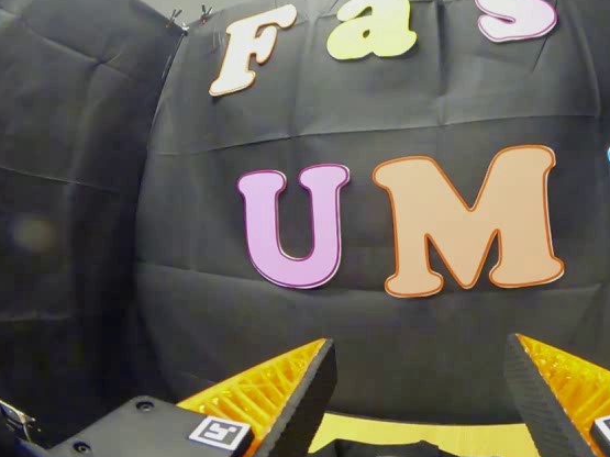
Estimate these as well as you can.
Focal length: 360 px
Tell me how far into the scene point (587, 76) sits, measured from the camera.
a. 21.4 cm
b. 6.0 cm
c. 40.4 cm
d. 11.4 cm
c

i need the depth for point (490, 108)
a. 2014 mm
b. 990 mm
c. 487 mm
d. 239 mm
c

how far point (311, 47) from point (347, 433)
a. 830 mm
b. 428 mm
a

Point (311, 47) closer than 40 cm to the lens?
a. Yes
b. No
b

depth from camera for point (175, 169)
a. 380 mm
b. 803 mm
b

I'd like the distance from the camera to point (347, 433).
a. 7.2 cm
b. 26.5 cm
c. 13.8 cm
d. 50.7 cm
d

